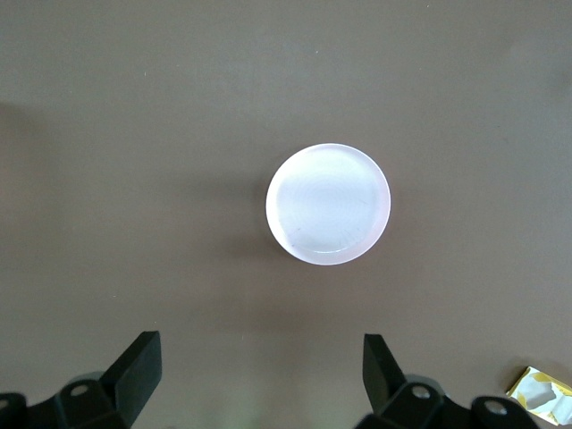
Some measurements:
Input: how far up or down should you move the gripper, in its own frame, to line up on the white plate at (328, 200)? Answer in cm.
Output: up 4.0cm
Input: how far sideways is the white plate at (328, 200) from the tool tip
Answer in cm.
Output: right 7.5cm
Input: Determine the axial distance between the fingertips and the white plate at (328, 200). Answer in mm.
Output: ~369mm
